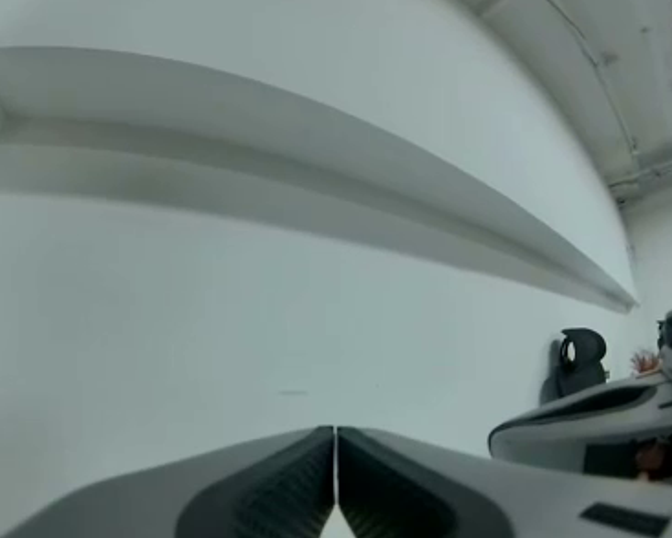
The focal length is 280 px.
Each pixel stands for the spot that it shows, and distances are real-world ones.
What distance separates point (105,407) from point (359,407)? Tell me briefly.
Just about 16.0 inches.
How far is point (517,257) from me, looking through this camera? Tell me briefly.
I'd estimate 36.0 inches.
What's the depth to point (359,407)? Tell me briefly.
18.3 inches.
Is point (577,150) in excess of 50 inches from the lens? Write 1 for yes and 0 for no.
1
